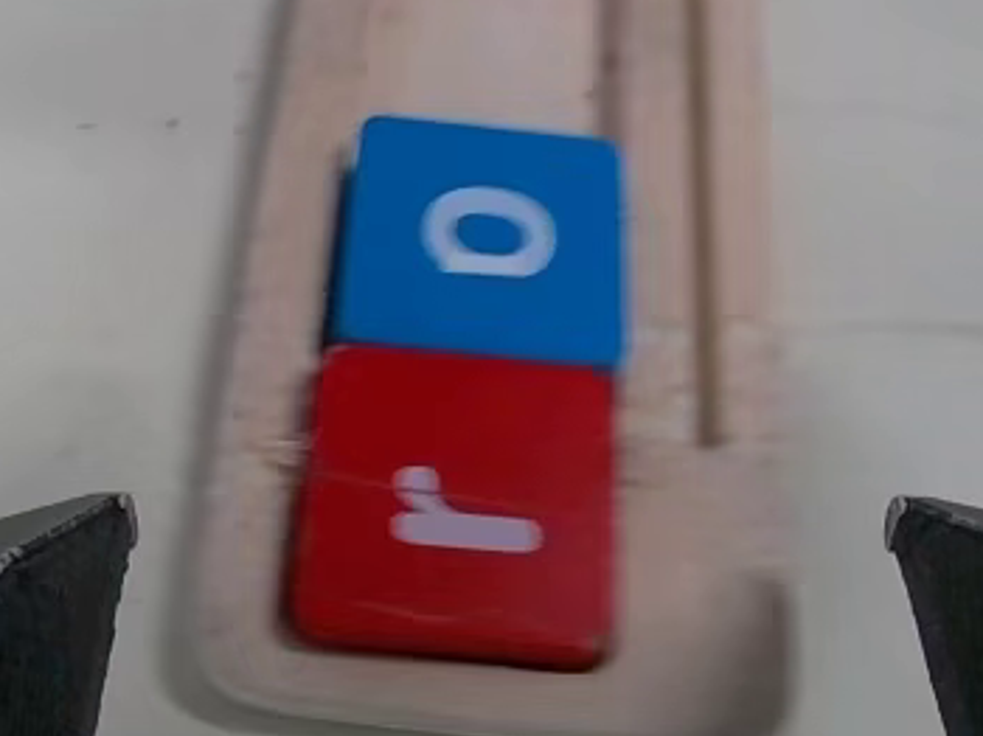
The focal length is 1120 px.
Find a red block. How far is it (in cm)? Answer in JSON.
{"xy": [453, 532], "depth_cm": 10.6}
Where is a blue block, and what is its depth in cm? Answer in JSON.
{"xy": [484, 231], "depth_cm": 12.0}
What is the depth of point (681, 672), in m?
0.107
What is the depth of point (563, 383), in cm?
11.3
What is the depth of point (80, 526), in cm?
8.9
